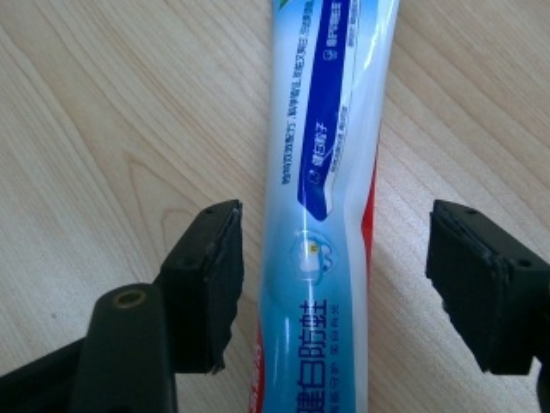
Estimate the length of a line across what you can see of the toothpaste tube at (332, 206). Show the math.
True size ≈ 3.4 cm
Endpoints: (267, 202), (370, 209)
Apparent size = √((370 − 267)² + (209 − 202)²) = 103 px
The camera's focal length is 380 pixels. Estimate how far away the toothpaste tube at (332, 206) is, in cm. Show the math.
Depth = focal length × true size / apparent size = 380 × 3.4 / 103 = 12.5 cm
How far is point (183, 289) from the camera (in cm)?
7.0
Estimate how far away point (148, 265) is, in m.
0.152
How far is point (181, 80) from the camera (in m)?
0.167
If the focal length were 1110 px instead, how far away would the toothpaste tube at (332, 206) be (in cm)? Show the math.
Depth = focal length × true size / apparent size = 1110 × 3.4 / 103 = 36.6 cm
